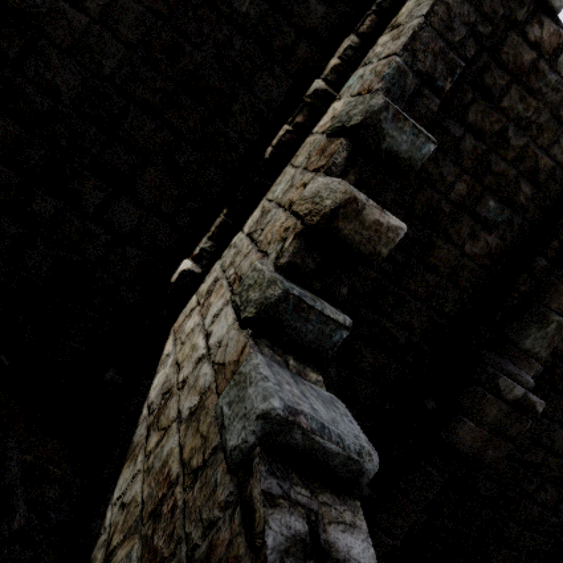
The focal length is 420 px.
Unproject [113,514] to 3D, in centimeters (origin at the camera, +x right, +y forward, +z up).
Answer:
(-136, 353, -183)

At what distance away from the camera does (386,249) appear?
3.72 meters

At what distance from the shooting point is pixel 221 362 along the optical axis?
3.40 metres

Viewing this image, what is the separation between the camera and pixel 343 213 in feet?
11.4

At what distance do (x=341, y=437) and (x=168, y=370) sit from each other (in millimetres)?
2304

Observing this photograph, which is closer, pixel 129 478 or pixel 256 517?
pixel 256 517

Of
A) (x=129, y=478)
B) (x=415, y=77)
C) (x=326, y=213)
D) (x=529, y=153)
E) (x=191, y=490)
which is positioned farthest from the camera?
(x=529, y=153)

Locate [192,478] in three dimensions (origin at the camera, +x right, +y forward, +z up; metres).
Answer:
(-0.57, 2.81, -1.23)

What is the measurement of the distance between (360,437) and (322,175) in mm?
2214

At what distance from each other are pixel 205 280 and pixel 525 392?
4.83 meters

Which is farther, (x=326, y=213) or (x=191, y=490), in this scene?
(x=326, y=213)

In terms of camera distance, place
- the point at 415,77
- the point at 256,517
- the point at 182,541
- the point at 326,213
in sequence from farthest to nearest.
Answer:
the point at 415,77 → the point at 326,213 → the point at 182,541 → the point at 256,517

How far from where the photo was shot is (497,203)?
21.0ft

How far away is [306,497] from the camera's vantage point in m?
2.38

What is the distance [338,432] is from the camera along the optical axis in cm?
262

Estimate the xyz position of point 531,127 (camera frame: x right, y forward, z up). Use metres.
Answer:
(3.60, 6.18, 2.25)

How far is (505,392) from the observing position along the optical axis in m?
6.37

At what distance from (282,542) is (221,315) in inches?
85.1

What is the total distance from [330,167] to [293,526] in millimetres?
2793

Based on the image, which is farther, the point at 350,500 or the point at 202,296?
the point at 202,296

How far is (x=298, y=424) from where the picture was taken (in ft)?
8.03

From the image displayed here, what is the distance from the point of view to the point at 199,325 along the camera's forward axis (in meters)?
4.36

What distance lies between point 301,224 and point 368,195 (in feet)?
2.71
